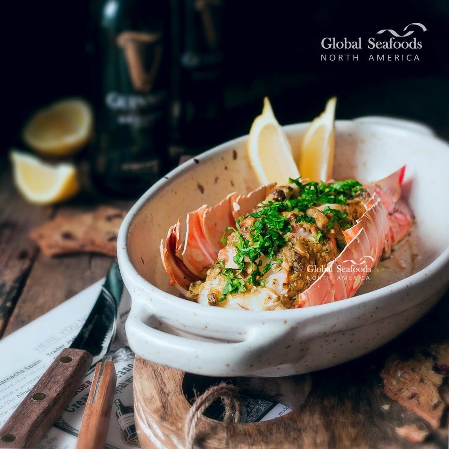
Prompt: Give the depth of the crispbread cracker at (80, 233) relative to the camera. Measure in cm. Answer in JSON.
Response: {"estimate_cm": 60.9}

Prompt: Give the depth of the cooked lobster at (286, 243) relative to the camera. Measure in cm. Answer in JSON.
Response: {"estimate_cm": 44.1}

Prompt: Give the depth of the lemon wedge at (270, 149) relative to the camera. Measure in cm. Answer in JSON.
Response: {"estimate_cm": 52.3}

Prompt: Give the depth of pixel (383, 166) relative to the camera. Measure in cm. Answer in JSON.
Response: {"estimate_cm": 54.1}

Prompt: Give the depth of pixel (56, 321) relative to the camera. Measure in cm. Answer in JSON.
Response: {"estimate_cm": 50.5}

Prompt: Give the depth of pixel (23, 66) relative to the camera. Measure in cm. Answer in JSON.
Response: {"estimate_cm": 78.8}

